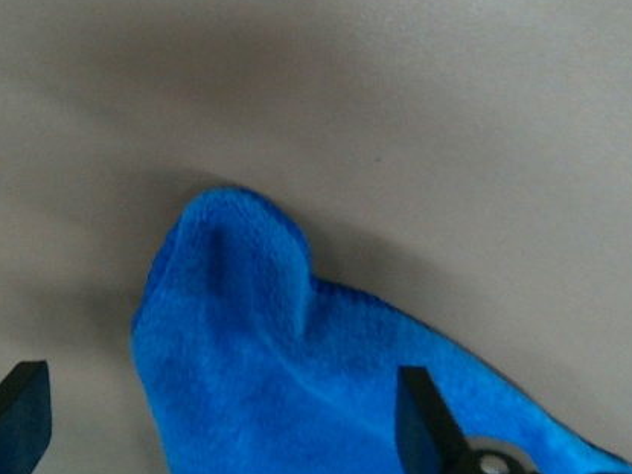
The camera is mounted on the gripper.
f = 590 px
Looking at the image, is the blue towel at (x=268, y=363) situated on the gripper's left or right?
right
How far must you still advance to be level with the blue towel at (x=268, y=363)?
24 millimeters
